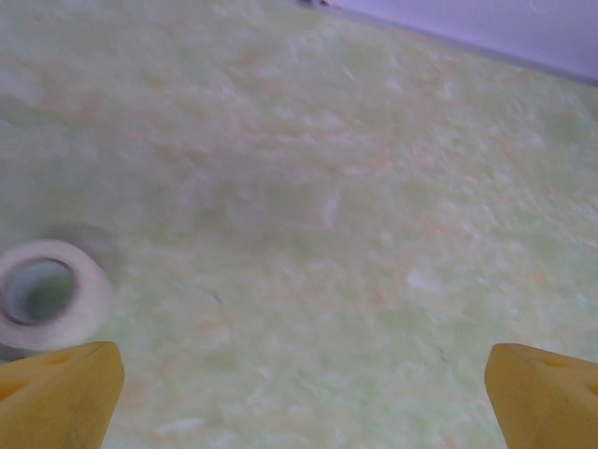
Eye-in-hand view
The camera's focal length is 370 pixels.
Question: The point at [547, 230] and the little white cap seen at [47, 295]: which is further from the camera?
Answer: point at [547, 230]

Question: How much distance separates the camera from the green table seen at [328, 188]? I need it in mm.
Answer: 338

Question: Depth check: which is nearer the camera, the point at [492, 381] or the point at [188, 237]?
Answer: point at [492, 381]

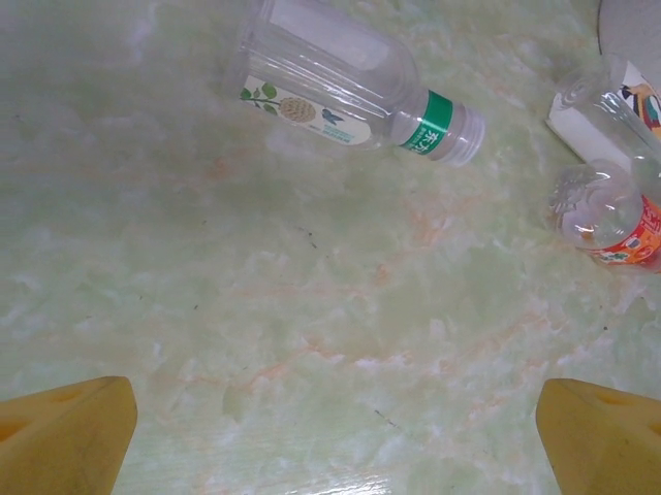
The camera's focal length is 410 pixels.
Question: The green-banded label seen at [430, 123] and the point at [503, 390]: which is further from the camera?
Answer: point at [503, 390]

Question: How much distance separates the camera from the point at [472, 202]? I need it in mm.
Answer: 309

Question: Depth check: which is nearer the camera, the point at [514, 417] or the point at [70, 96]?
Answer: point at [70, 96]

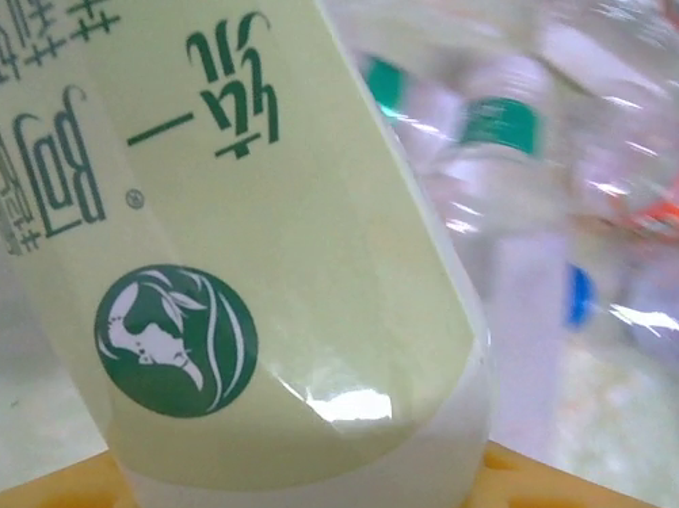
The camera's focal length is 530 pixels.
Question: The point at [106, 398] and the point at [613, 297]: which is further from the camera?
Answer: point at [613, 297]

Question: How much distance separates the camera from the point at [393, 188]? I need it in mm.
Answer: 64

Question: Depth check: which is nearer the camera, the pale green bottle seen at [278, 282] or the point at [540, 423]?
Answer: pale green bottle seen at [278, 282]

